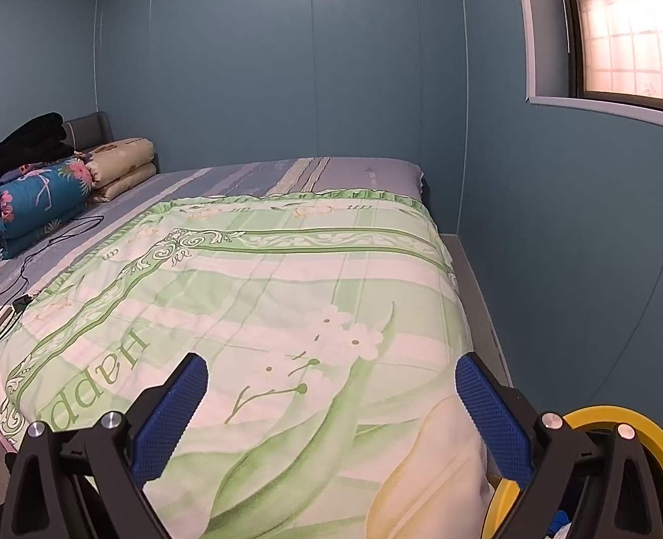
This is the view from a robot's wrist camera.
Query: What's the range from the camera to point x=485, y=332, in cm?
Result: 107.1
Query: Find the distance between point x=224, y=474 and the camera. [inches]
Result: 9.1
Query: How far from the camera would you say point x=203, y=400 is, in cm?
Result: 31.0
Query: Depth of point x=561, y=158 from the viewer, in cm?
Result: 58.8
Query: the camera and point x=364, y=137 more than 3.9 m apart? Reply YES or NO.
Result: NO.
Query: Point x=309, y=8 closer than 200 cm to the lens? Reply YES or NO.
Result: YES.
